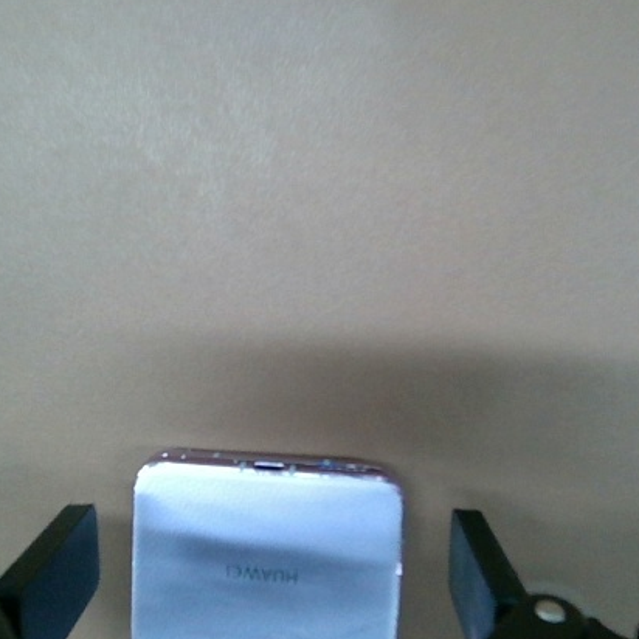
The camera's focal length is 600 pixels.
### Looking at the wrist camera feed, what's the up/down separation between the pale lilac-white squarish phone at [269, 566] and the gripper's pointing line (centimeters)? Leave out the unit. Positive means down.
1.3

